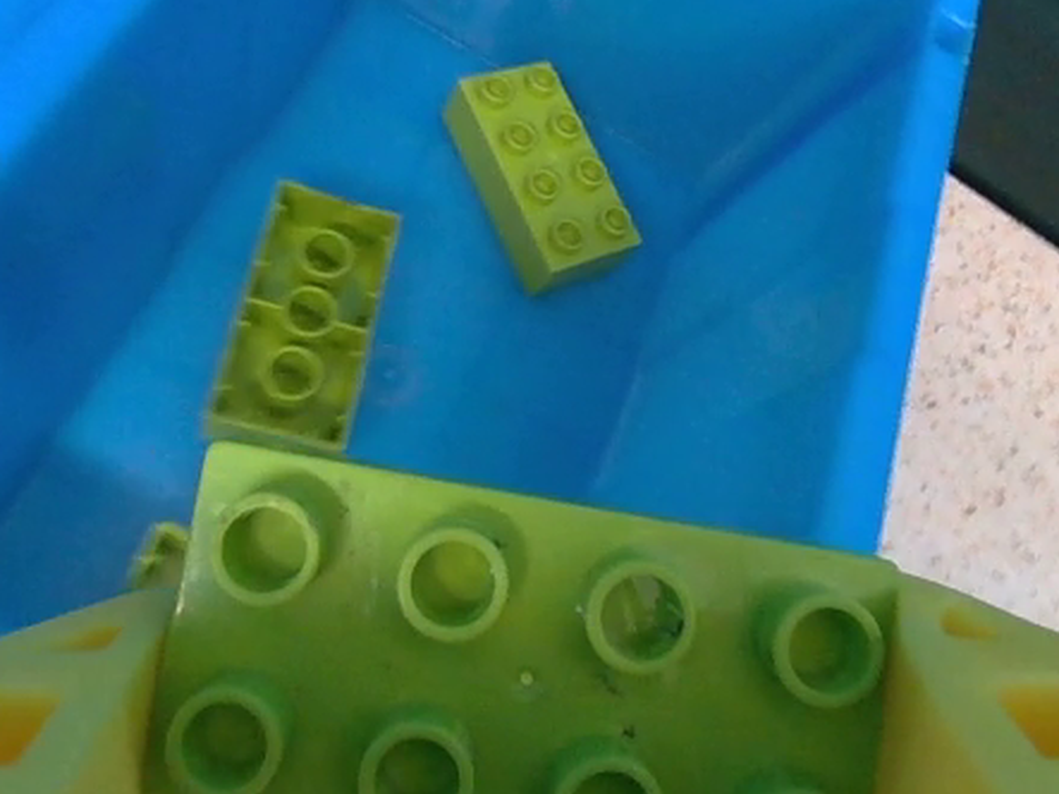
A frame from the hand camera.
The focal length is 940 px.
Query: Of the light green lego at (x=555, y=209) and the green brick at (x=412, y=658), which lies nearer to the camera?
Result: the green brick
